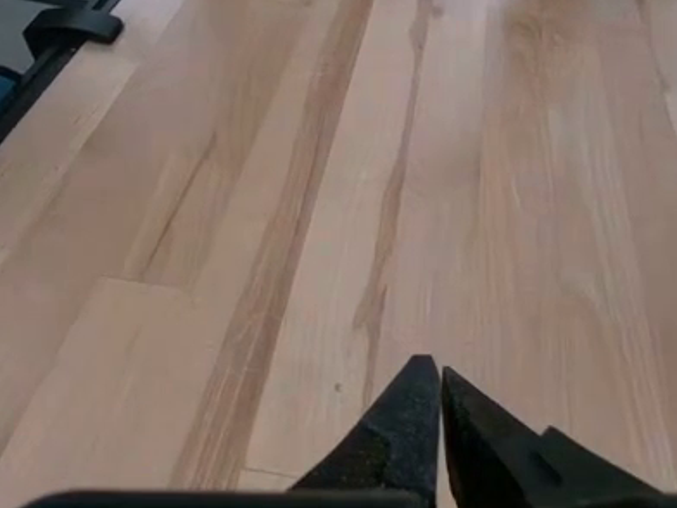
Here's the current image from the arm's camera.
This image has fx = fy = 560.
| the spot at pixel <636, 87> distance from lens | 41.6 centimeters |
| the spot at pixel <26, 237> distance from lens | 29.2 centimeters |
| the spot at pixel <137, 396> distance from lens | 24.2 centimeters |
| the spot at pixel <373, 101> distance from lens | 38.3 centimeters |
| the spot at pixel <385, 294> distance from lens | 28.3 centimeters |
| the spot at pixel <657, 149> distance from lens | 37.2 centimeters |
